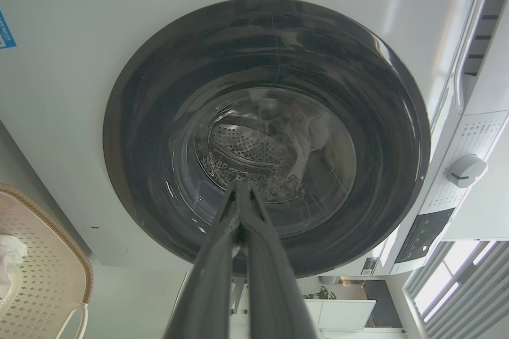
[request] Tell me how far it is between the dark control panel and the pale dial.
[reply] 17.5cm
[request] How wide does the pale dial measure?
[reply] 5.8cm
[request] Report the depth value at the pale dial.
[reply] 37.3cm
